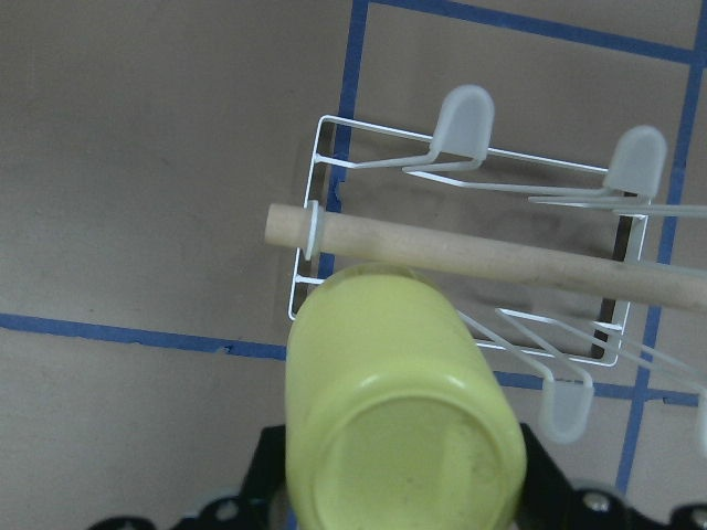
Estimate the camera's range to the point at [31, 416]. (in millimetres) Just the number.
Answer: 333
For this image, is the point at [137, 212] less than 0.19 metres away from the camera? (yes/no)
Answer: no
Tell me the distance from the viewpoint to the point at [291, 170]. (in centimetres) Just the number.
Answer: 33.1
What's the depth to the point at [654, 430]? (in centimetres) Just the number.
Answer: 37.6
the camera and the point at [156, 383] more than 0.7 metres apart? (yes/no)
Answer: no
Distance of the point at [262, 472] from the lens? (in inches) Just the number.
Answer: 5.0
